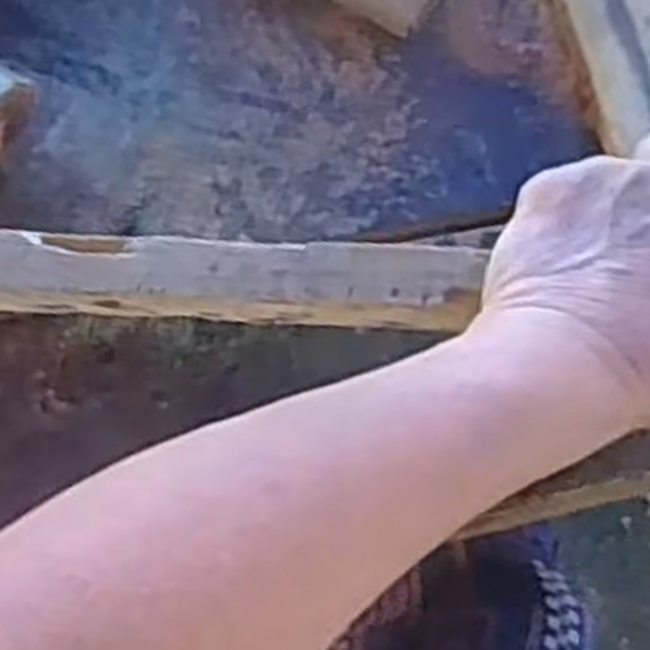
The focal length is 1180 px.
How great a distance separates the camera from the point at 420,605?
1.734ft

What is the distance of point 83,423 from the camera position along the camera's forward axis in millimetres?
426

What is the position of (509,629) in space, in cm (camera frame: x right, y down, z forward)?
(7.6, 12.7, 50.8)

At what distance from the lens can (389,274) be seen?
0.41 metres

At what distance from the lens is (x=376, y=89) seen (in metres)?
0.47

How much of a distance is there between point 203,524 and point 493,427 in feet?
0.31

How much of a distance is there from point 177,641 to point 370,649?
284 mm

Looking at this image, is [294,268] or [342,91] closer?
[294,268]

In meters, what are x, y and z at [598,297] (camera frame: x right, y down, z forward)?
(0.082, -0.009, 0.372)

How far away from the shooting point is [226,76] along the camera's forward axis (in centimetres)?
46.6

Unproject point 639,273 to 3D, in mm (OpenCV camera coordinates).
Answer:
(95, -16, 376)

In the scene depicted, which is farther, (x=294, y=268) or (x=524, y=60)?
(x=524, y=60)

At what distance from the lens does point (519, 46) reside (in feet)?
1.57

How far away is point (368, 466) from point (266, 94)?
0.689ft

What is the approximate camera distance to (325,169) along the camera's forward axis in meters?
0.46

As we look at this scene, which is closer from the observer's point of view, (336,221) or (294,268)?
(294,268)

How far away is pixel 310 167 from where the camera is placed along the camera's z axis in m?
0.46

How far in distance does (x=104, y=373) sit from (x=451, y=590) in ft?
0.63

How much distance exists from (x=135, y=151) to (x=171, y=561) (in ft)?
0.77

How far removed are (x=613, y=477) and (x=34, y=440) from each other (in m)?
0.21

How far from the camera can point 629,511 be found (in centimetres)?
114.0
